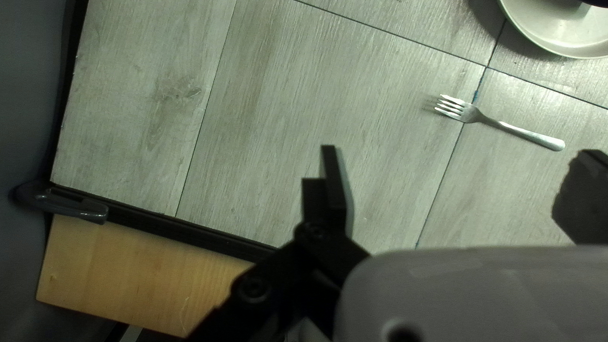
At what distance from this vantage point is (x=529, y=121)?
0.487 meters

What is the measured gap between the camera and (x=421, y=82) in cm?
46.8

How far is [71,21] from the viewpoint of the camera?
1.435ft

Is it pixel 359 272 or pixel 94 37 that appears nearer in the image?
pixel 359 272

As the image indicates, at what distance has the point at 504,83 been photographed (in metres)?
0.475

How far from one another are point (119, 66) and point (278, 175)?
0.226m

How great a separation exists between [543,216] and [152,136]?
50.6cm

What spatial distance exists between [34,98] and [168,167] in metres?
0.160

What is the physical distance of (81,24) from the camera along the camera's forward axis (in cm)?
43.2

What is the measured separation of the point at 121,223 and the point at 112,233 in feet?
0.095

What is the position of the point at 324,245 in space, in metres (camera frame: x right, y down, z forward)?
(0.005, 0.019, 0.102)

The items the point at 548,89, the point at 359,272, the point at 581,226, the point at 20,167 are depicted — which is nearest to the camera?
the point at 359,272

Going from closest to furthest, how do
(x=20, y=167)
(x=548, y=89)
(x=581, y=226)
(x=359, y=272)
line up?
(x=359, y=272) → (x=581, y=226) → (x=20, y=167) → (x=548, y=89)

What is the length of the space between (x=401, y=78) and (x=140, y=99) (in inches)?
12.25

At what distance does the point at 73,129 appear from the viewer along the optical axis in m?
0.451

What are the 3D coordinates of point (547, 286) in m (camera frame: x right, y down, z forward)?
(0.046, 0.022, 0.074)

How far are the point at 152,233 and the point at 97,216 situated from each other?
0.065 metres

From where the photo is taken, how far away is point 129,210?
468mm

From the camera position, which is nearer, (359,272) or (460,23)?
(359,272)

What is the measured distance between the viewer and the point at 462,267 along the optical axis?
0.078m

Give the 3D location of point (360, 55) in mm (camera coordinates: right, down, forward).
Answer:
(67, -137, 457)

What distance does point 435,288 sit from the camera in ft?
0.243

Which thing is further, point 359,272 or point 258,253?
point 258,253
